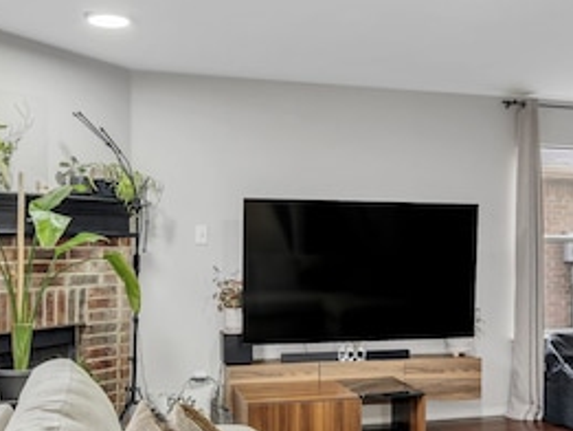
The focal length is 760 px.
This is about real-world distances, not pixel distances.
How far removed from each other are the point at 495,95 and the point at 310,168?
1.49 m

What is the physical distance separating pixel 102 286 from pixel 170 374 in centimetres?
85

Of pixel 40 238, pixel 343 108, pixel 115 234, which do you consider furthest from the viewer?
pixel 343 108

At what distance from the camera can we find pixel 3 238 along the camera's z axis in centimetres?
386

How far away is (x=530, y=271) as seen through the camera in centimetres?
537

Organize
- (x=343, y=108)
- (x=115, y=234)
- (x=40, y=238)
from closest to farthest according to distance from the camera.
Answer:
(x=40, y=238), (x=115, y=234), (x=343, y=108)

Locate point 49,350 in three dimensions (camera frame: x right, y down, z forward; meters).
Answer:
(-1.31, 0.75, 4.28)

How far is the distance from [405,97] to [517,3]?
2035 millimetres

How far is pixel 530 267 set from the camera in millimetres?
5380

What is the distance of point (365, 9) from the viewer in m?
3.54

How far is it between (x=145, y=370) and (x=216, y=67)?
6.43 feet

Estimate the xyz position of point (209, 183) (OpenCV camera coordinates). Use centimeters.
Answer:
(-50, -20, 503)

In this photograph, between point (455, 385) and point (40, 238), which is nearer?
point (40, 238)

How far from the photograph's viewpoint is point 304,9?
357cm

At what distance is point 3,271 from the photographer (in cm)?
370

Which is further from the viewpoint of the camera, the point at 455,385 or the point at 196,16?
the point at 455,385

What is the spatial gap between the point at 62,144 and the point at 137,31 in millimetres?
833

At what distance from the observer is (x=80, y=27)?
3992 millimetres

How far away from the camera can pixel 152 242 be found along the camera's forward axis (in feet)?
16.2

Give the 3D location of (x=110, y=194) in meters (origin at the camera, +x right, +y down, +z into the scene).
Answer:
(-0.97, -0.11, 4.30)

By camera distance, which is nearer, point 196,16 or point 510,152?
point 196,16

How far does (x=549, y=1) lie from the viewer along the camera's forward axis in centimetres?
335

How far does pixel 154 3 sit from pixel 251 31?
59cm
